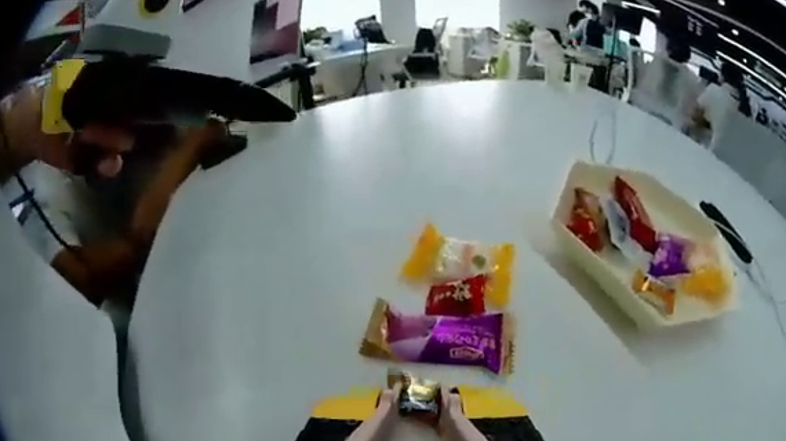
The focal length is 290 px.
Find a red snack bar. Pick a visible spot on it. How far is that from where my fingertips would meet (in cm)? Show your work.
Where the fingertips would meet: pixel (444, 371), depth ≈ 12.8 cm
Red snack bar: pixel (452, 298), depth ≈ 18.3 cm
Ahead = object depth − fingertip depth = 18.3 − 12.8 = 5.5 cm
Right of the fingertips ≈ 0.9 cm
Down from the fingertips ≈ -2.6 cm
Total distance = √(ahead² + right² + down²) = √(5.5² + 0.9² + (-2.6)²) = 6.1 cm
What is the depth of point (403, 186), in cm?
29.3
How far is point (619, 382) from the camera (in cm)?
15.7
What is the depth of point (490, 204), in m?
0.286
